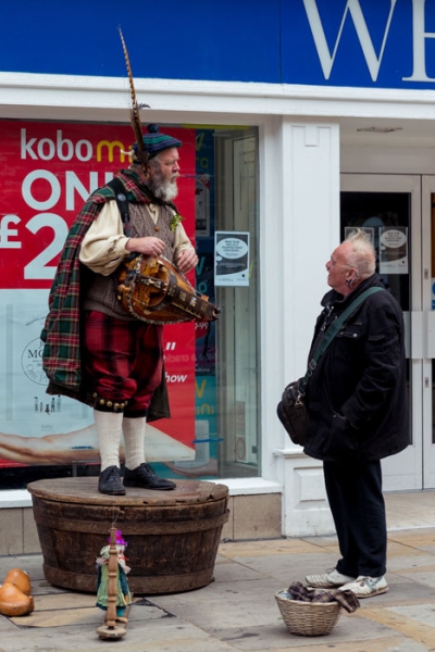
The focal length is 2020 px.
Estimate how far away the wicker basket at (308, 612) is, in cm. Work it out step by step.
Opposite edges: (275, 597), (341, 613)
Actual span ≈ 30.6 cm
Span in pixels = sqrt((341 - 275)^2 + (613 - 597)^2) = 68 px
Depth = focal length * actual span / span in pixels = 2020 * 30.6 / 68 = 909.0 cm
